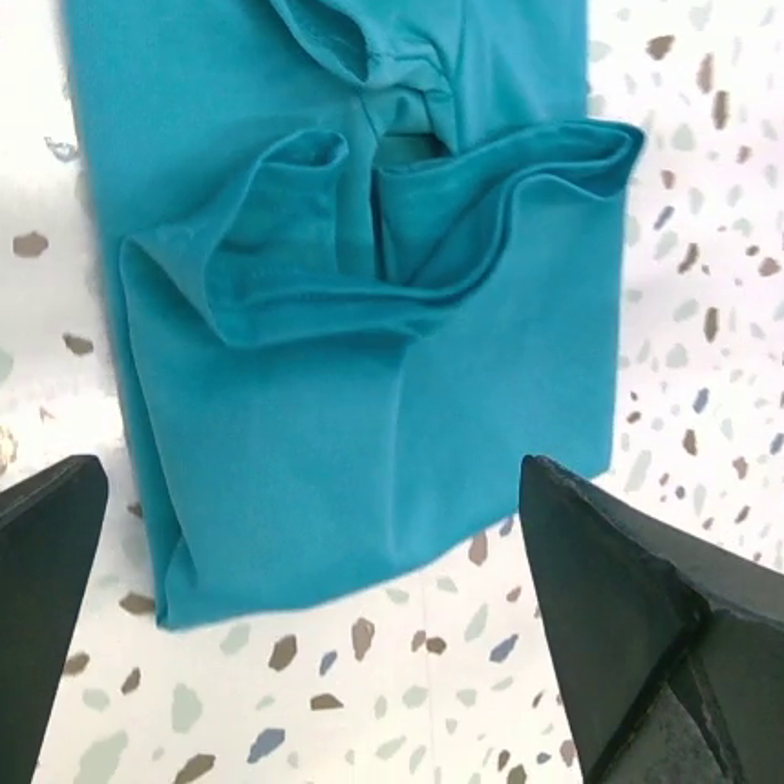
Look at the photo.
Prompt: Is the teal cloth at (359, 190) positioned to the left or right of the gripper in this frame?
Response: right

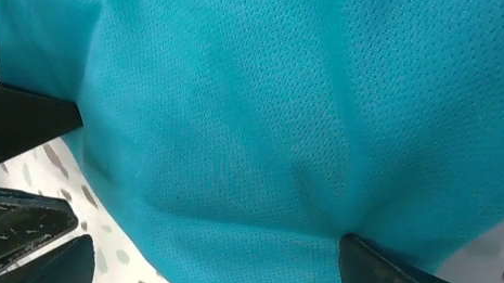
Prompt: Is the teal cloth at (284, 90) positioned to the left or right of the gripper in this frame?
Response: right

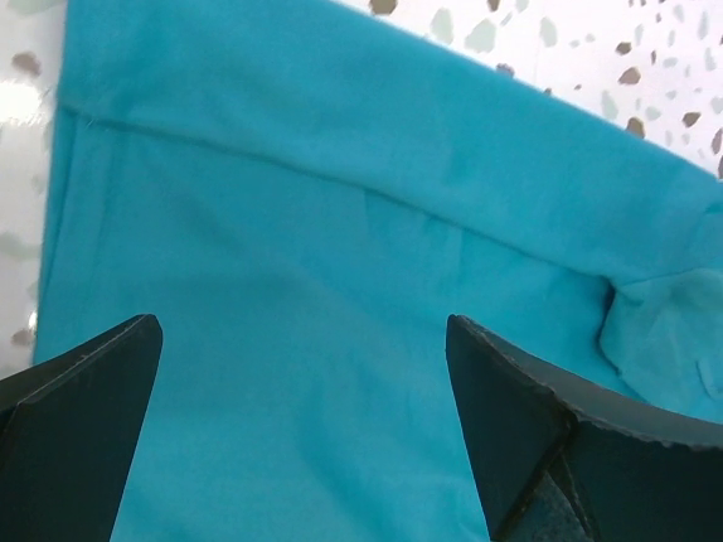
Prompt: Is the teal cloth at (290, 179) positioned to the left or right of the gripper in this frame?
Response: left

